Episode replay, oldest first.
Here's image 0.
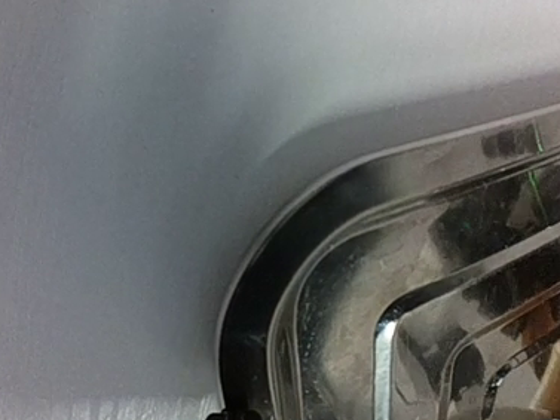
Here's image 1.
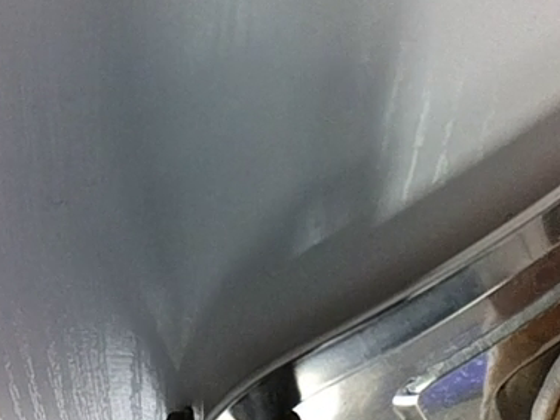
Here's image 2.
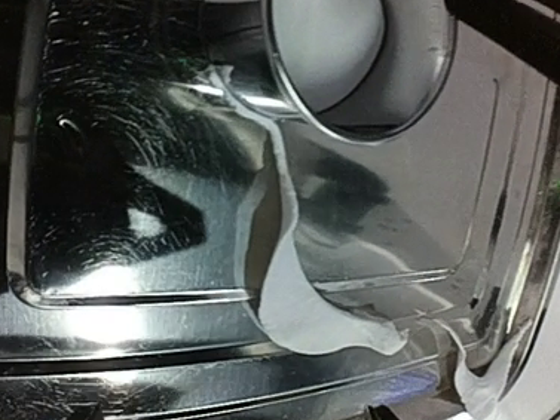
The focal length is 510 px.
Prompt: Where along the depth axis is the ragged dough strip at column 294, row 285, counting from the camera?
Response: 162 millimetres

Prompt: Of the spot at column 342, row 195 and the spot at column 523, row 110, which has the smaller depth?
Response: The spot at column 342, row 195

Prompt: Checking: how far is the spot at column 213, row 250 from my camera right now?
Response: 144 millimetres

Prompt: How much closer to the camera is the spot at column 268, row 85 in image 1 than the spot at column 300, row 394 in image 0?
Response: 46 millimetres

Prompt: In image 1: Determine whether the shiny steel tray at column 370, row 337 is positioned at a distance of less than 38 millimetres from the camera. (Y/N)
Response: N

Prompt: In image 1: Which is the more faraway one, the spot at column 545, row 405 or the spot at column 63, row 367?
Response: The spot at column 545, row 405

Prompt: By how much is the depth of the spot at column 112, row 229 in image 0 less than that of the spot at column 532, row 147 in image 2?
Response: 136 millimetres

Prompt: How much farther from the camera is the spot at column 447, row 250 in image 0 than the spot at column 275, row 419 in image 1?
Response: 26 millimetres

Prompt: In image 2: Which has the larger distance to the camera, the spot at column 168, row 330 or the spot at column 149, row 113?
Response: The spot at column 168, row 330

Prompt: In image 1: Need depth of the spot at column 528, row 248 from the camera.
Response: 86 millimetres

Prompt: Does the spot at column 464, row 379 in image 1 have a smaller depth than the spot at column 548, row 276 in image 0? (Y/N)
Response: Y

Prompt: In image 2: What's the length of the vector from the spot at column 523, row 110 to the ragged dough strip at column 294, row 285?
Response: 135 millimetres

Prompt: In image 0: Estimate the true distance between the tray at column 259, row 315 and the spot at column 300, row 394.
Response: 24 millimetres

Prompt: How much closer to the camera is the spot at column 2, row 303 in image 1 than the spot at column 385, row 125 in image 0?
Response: 29 millimetres

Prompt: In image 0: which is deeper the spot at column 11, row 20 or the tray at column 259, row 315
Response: The tray at column 259, row 315

